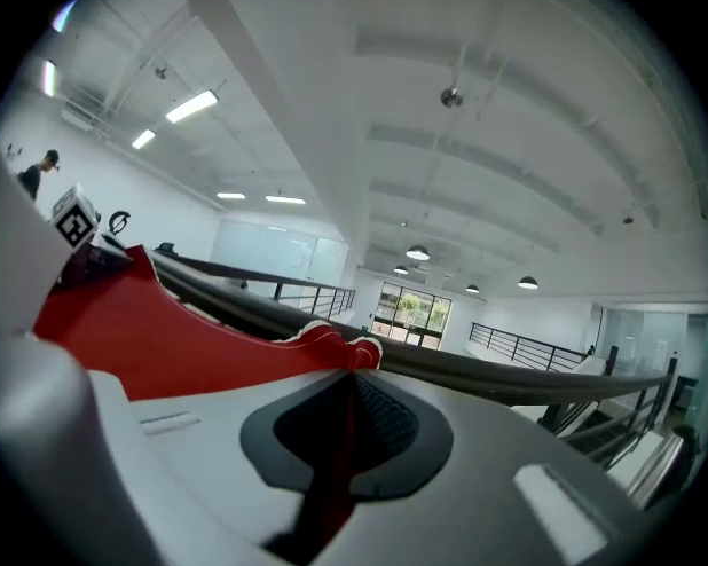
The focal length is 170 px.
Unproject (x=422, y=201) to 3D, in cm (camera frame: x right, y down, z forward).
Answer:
(161.2, -194.3, 373.1)

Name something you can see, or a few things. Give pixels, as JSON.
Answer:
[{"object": "tablecloth", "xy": [156, 325]}]

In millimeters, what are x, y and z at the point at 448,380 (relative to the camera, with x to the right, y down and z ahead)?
(158, 163, 245)

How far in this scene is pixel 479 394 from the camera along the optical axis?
0.776 feet

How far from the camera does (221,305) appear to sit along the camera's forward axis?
310 millimetres

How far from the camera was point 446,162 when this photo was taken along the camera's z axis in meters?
2.486

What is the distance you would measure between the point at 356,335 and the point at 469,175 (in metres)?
3.741

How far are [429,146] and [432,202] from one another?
1505 mm

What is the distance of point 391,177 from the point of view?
3311 millimetres

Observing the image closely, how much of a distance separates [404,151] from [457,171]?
40.56 inches

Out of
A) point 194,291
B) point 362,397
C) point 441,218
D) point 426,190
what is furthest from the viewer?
point 441,218

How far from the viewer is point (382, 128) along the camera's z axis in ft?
7.439

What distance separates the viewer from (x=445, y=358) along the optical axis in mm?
267

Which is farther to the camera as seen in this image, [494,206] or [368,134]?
[494,206]

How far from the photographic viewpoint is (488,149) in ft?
6.224

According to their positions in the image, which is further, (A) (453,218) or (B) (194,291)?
(A) (453,218)

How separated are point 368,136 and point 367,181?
1212 millimetres

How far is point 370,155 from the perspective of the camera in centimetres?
287.2
